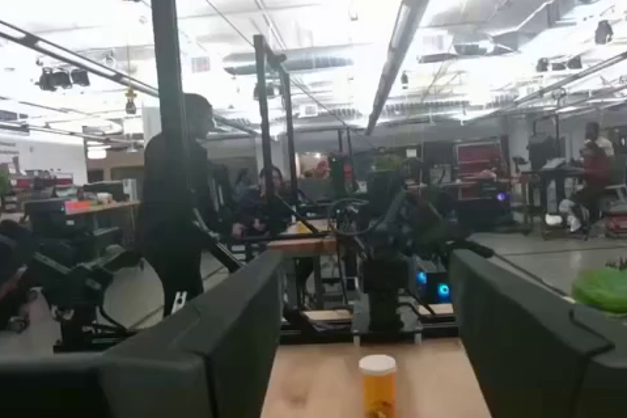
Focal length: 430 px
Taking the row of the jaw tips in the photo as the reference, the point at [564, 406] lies below it.
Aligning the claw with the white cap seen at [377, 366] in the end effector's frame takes 43mm to the right and 308mm down.
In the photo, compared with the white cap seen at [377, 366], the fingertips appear higher.
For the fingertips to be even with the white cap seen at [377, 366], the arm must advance 318mm.
